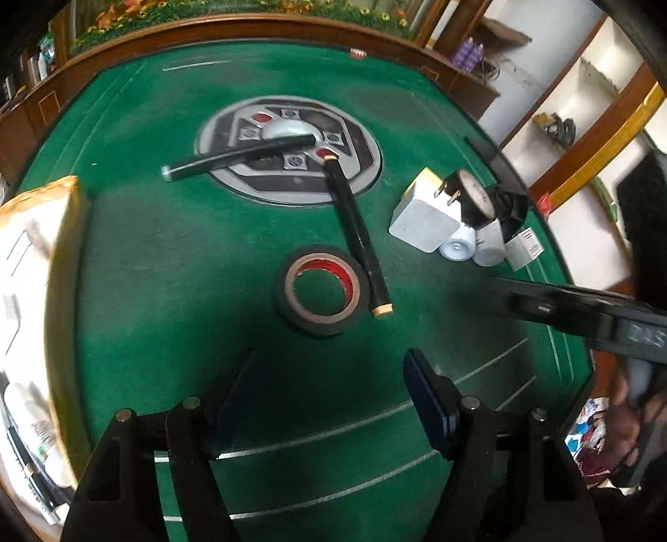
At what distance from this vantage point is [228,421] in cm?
7.2

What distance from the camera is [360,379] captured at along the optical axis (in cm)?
15.4

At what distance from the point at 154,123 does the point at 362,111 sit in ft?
0.853

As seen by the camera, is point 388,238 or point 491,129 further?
point 491,129

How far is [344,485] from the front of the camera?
12.3cm

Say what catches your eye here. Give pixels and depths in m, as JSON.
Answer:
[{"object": "black pen", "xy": [359, 234], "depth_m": 0.184}, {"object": "tape roll", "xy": [322, 290], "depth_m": 0.172}]

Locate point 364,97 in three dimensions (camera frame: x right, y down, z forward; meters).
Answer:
(0.049, -0.277, 0.312)

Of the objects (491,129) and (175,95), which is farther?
(491,129)

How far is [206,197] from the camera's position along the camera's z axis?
0.176m

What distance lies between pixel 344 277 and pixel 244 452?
0.128 m

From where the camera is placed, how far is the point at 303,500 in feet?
0.371

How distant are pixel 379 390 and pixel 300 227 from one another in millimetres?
127

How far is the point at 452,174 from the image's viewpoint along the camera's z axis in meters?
0.190

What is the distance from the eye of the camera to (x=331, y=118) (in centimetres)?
26.0

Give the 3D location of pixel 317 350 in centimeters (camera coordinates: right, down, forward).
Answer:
(-0.9, 4.2, 15.5)

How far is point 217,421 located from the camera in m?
0.066

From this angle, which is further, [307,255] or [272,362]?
[307,255]

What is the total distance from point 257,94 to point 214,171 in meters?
0.155
